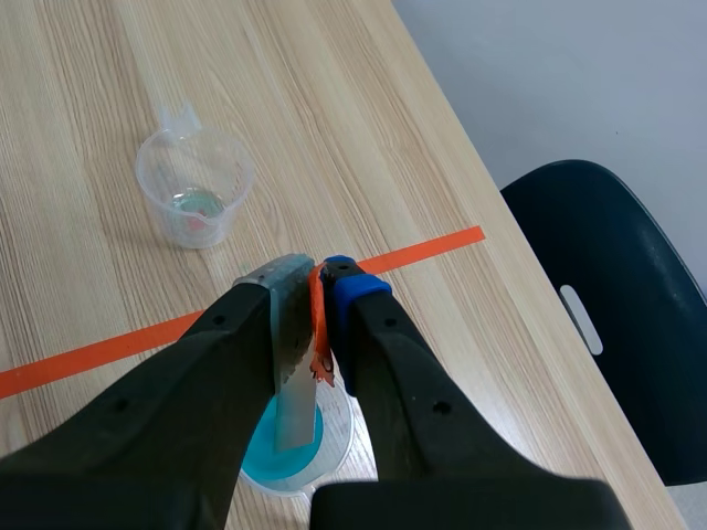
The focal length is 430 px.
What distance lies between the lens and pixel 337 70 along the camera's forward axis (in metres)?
0.59

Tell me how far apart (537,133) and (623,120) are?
0.18 metres

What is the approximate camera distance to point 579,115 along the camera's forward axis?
95.6 centimetres

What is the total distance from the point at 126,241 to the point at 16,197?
104 mm

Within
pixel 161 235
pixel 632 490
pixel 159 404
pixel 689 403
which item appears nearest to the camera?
pixel 159 404

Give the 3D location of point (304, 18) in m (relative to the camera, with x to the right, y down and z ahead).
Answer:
(-0.079, -0.348, 0.609)

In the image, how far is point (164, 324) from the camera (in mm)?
387

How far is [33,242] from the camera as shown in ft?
1.26

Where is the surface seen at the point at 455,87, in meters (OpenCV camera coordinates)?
(0.225, -0.413, 1.014)

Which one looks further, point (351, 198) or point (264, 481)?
point (351, 198)

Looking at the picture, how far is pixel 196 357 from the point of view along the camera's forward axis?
7.5cm

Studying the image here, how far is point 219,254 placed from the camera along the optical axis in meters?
0.43

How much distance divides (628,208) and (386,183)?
1.057ft

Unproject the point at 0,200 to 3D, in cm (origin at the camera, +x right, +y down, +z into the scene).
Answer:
(-32.7, -5.7, 38.7)

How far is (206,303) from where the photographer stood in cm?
40.9

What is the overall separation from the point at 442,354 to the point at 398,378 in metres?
0.41

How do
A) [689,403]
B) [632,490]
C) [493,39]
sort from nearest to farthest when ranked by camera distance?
[632,490] < [689,403] < [493,39]

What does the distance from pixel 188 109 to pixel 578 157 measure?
0.92m

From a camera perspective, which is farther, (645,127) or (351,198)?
(645,127)

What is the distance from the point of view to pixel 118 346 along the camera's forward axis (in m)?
0.37

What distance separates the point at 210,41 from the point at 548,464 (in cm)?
63.5

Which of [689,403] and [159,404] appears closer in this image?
[159,404]

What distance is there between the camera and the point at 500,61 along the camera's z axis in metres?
0.93
